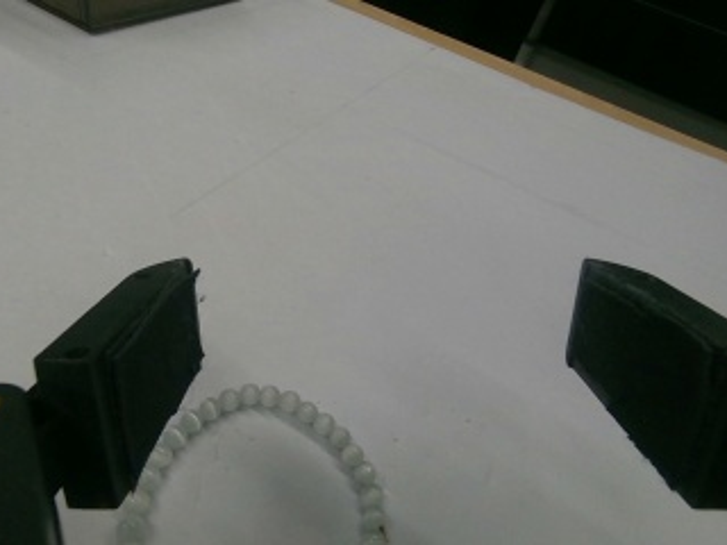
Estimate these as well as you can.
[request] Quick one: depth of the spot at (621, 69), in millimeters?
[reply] Approximately 1410 mm.
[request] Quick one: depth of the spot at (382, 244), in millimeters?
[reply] Approximately 203 mm.
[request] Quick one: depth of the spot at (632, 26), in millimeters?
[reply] Approximately 1342 mm.
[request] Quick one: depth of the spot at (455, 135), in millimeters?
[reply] Approximately 287 mm.
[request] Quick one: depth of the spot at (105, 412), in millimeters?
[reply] Approximately 63 mm.
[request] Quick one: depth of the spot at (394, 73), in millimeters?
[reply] Approximately 328 mm.
